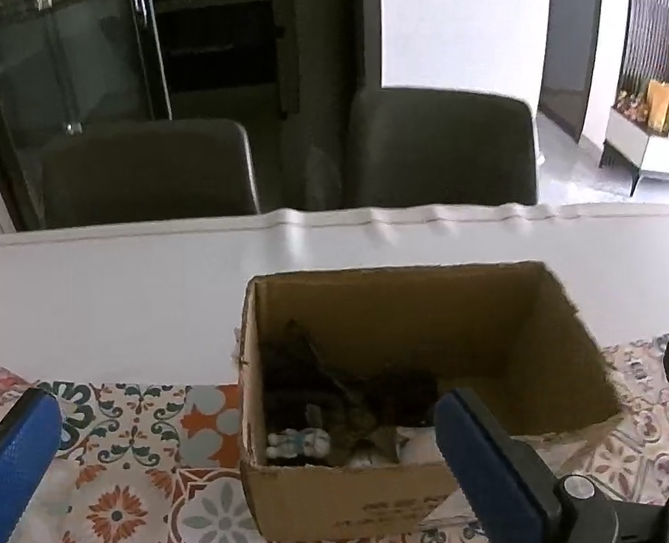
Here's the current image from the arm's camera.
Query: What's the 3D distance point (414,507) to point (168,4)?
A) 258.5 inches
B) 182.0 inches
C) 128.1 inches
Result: C
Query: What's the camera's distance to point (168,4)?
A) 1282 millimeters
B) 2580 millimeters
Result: B
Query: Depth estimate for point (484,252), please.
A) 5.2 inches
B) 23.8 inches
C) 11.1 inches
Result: B
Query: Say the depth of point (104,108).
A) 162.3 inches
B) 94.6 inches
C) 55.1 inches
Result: C
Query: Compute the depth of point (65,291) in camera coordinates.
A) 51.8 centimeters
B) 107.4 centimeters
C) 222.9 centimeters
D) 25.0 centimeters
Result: A
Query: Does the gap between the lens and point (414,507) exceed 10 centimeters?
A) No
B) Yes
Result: B
